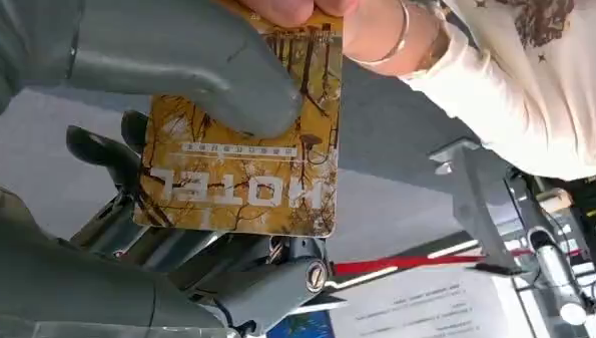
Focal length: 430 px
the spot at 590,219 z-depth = 4.8 feet
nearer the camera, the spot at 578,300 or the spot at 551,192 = the spot at 578,300
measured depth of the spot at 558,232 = 5.2 feet
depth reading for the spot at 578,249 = 5.1 feet
